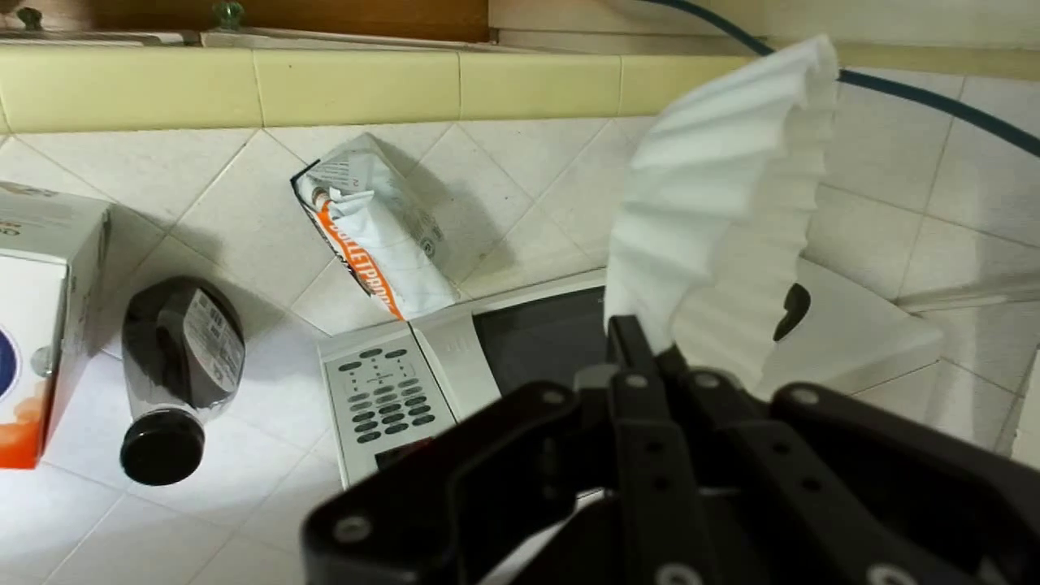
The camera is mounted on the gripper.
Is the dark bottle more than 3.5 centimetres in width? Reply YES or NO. YES
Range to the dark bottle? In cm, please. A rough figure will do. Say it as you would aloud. thirty-nine centimetres
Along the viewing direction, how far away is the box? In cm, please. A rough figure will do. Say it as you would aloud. thirty-three centimetres
